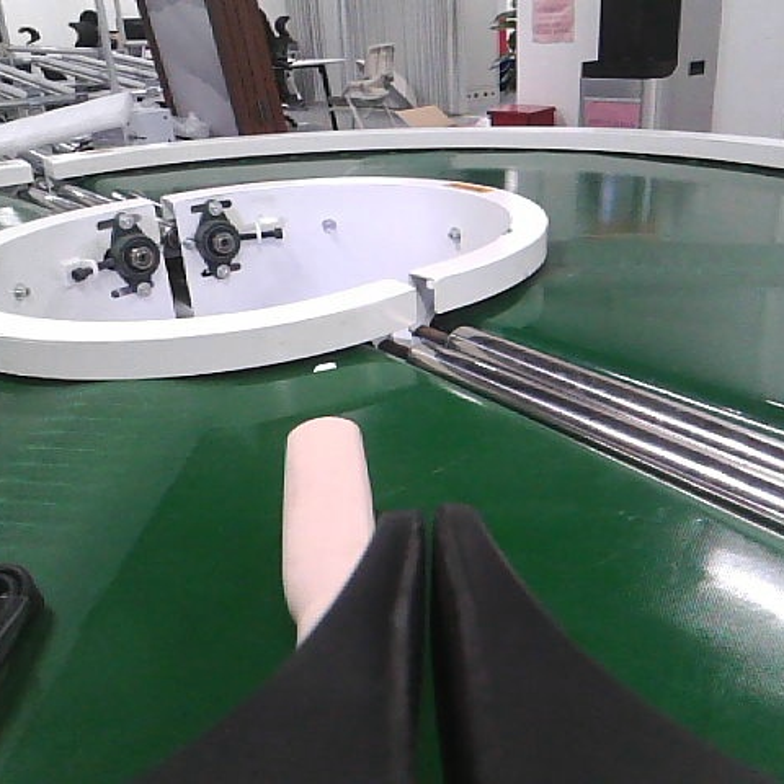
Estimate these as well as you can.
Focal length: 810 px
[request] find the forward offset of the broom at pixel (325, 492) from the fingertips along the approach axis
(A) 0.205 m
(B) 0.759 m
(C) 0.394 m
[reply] (A) 0.205 m
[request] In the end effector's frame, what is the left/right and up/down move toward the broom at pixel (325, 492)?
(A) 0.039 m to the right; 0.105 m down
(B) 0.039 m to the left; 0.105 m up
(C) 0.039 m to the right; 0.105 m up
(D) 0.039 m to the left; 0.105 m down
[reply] (D) 0.039 m to the left; 0.105 m down
